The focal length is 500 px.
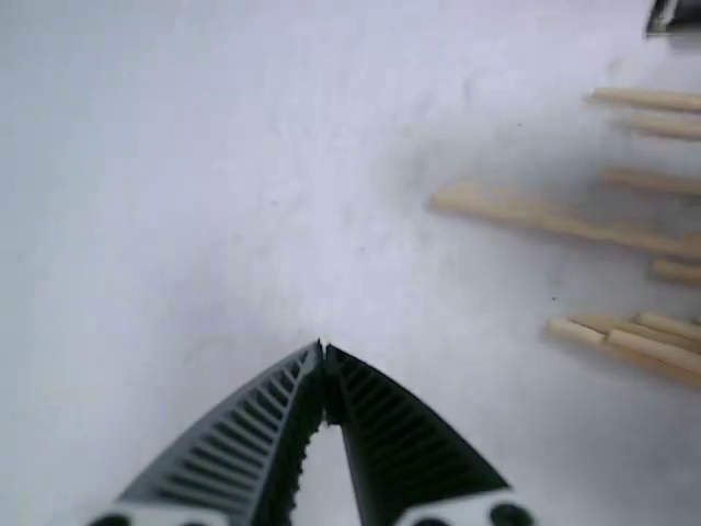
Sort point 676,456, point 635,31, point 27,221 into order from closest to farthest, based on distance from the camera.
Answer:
point 676,456 → point 635,31 → point 27,221

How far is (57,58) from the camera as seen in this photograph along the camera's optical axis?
0.26 m

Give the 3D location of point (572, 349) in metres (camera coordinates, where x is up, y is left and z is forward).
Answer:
(-0.029, -0.073, 0.157)

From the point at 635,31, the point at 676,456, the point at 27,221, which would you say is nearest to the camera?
the point at 676,456

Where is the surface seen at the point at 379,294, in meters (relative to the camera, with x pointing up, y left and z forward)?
(-0.013, -0.014, 0.178)

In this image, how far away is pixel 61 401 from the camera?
0.20 meters

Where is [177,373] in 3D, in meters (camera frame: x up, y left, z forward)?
(-0.044, 0.061, 0.189)

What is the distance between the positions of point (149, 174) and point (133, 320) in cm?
6.5

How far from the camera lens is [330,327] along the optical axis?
179 mm

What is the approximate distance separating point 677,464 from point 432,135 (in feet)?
0.43

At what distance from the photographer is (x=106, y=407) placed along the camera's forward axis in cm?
19.3

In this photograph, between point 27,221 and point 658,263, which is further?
point 27,221

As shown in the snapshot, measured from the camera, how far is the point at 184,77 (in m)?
0.23

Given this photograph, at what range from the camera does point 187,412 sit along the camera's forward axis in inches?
7.21

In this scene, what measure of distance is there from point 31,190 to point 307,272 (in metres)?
0.15

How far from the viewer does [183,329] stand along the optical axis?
194mm

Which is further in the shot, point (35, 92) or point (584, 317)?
point (35, 92)

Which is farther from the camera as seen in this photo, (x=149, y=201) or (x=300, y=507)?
(x=149, y=201)

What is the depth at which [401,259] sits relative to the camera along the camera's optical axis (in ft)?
0.59

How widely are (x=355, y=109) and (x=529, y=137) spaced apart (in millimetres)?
68

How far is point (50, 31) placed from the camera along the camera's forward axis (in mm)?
269

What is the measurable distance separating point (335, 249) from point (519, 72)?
96 mm

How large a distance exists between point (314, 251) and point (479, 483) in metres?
0.12
